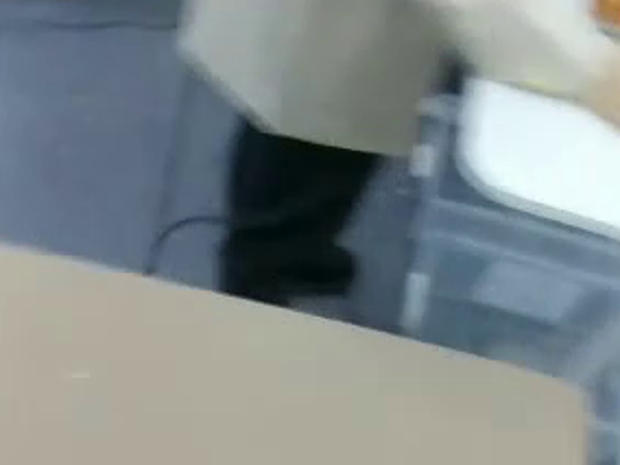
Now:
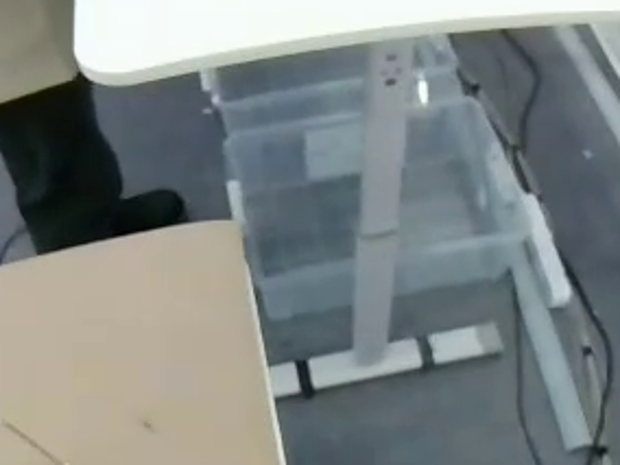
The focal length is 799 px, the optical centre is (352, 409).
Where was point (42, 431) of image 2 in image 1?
out of view
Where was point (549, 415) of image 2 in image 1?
out of view
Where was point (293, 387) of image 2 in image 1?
out of view
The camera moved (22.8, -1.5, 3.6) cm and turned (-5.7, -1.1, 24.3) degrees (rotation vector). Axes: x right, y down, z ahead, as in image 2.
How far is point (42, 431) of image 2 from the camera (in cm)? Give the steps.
Same point in image 1: out of view, so can't triangulate
Depth by eye ≈ 46.5 cm
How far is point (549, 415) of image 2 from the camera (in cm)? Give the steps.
Same point in image 1: out of view, so can't triangulate
Depth by eye ≈ 144.0 cm
